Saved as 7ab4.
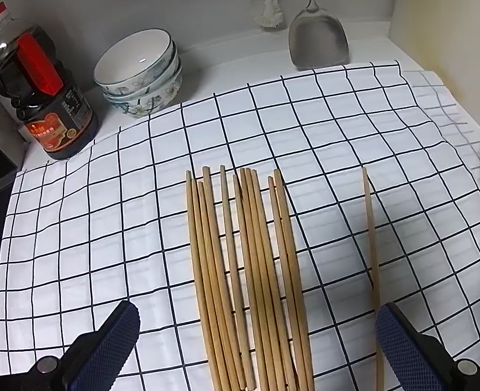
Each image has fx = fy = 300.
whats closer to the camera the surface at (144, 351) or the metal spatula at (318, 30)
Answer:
the surface at (144, 351)
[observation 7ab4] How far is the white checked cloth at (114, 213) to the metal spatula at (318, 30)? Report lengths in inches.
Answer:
14.4 inches
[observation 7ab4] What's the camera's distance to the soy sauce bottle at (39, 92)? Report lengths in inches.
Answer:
12.3 inches
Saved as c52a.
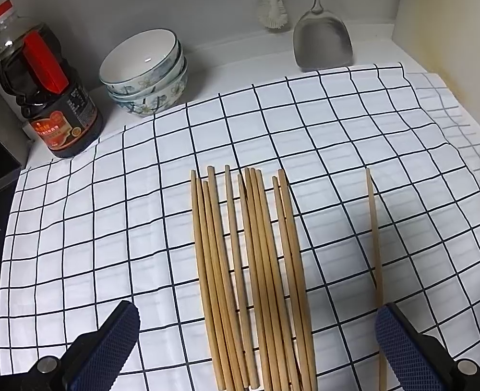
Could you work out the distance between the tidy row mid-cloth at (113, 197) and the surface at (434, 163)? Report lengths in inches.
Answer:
15.8 inches
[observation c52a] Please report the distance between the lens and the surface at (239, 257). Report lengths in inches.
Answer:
11.0 inches
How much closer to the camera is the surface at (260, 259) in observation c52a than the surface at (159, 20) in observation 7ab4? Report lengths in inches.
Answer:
4.1 inches
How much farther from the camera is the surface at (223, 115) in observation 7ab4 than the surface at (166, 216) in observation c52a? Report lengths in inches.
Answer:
2.1 inches
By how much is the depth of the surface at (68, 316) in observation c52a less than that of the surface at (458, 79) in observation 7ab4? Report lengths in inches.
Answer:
3.1 inches
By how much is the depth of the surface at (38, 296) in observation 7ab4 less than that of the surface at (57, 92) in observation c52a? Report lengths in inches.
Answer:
1.7 inches
